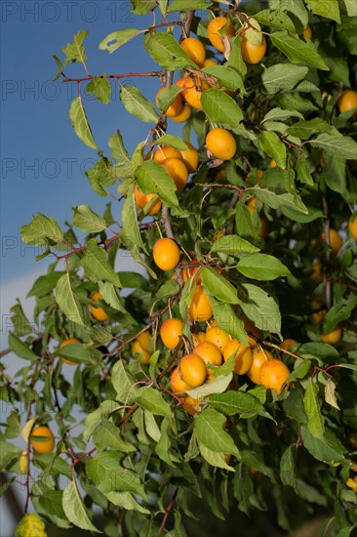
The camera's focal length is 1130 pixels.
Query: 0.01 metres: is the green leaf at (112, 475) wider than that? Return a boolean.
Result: True
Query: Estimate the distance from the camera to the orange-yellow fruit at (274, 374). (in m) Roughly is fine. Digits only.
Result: 0.89
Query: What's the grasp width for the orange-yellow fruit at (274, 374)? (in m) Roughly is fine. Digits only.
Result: 0.03
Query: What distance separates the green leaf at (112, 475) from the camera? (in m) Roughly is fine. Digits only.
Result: 0.88
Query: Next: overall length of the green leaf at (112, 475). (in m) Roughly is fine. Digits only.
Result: 0.05
